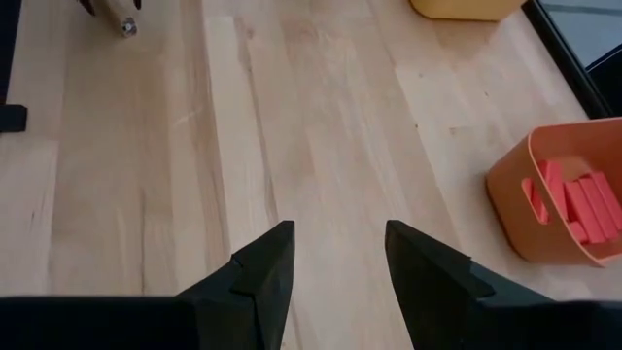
For this image, determine the depth of the spot at (280, 230).
~9.3cm
From the camera, how far is the spot at (463, 223)?
~34.7cm
For this image, determine the depth of the spot at (166, 280).
~26.0cm
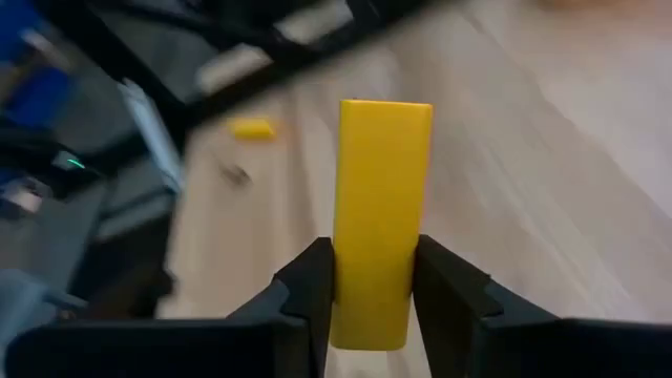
For this image, determine the depth of the spot at (108, 181).
~57.8cm
From the camera, how far is the spot at (107, 32)?
~40.9cm
For this image, determine the depth of the spot at (531, 297).
~21.2cm
